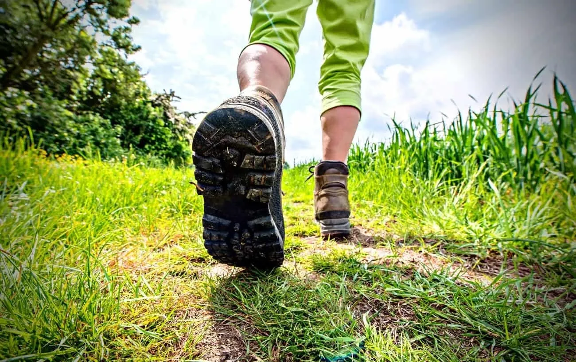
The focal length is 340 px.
Q1. From the camera, how far is the hiking boot at (242, 179), in cm?
A1. Roughly 46.3 cm

Q2. which one closer to camera, point (261, 25) or the worn brown leather boot at (332, 199)?
A2. Point (261, 25)

Q3. What's the depth to point (278, 70), in cm?
A3. Roughly 56.8 cm

Q4. Give the depth of point (280, 75) relative to the camera. Report lengths in cm.
A4. Roughly 56.9 cm

Q5. How far back from the lens is point (346, 98), in cm?
A5. Roughly 75.0 cm

